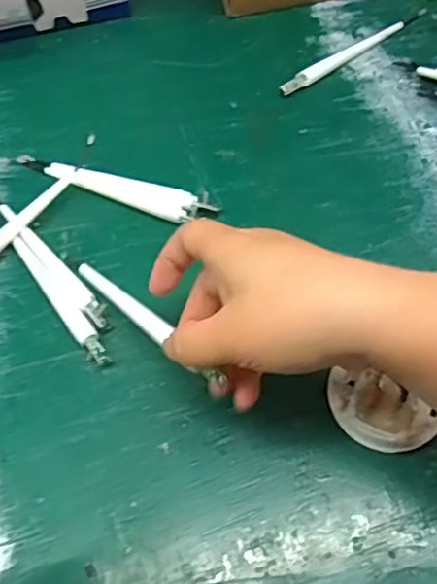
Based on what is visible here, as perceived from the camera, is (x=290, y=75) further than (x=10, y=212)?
Yes

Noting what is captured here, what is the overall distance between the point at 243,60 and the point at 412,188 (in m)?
0.182

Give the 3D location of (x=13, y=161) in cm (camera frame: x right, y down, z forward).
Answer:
(-15.1, -9.6, 44.5)

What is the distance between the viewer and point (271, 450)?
0.316 metres

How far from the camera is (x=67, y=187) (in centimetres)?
42.2

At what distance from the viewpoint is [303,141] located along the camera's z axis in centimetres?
43.5

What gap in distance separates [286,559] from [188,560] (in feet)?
0.153

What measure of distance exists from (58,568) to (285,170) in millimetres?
279

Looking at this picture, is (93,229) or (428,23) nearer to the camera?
(93,229)

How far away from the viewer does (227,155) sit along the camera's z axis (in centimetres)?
43.4

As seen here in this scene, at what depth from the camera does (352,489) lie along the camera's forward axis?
304 mm

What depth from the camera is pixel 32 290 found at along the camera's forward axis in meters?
0.383

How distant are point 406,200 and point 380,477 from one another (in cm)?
18.6

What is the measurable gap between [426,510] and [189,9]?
45.0 cm

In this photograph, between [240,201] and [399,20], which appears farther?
[399,20]

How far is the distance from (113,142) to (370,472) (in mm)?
289

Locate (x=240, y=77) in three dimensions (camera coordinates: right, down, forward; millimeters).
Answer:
(17, -172, 476)

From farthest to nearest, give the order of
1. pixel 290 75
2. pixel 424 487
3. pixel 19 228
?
pixel 290 75 → pixel 19 228 → pixel 424 487

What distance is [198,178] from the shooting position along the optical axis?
1.388 feet

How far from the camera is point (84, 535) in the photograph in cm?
30.4

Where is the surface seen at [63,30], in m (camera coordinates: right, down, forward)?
(-0.136, -0.229, 0.524)

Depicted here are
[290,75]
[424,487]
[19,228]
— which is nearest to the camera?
[424,487]

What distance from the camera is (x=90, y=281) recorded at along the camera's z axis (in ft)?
1.186
